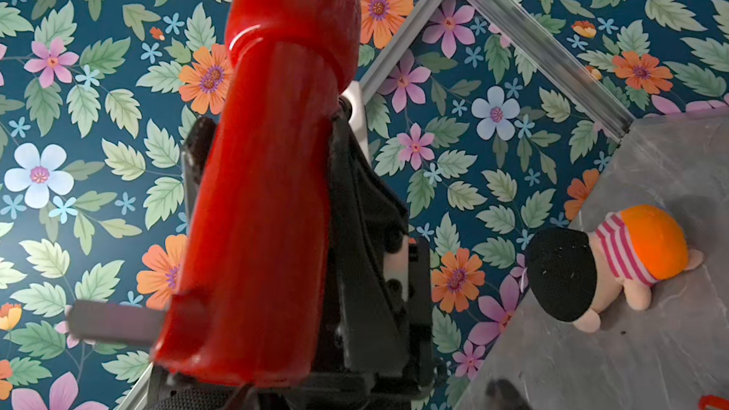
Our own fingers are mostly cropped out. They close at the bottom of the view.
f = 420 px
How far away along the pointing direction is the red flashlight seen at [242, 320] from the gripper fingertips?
0.006 meters
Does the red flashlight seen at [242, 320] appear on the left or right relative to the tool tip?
Left
